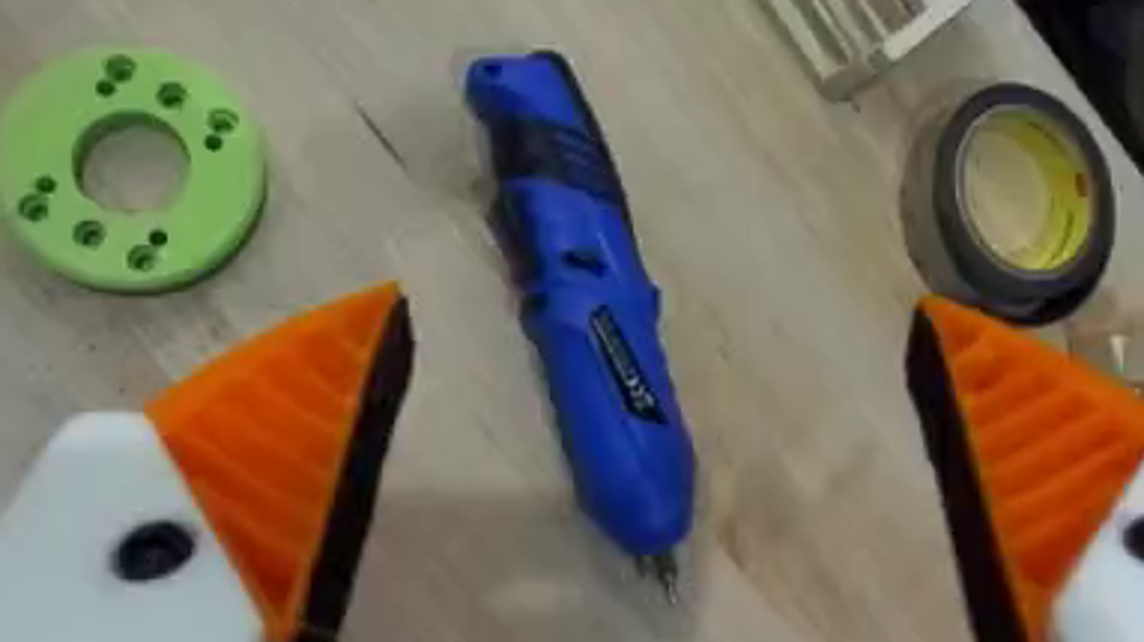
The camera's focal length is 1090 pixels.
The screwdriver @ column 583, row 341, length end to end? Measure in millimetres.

224 mm, roughly.

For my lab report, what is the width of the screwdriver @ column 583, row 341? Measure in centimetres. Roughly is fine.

My estimate is 5 cm.

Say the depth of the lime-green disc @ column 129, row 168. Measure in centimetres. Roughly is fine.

Depth: 40 cm.

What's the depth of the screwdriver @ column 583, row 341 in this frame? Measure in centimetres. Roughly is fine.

About 41 cm.

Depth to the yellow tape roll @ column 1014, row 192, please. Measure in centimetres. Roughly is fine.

Its depth is about 54 cm.

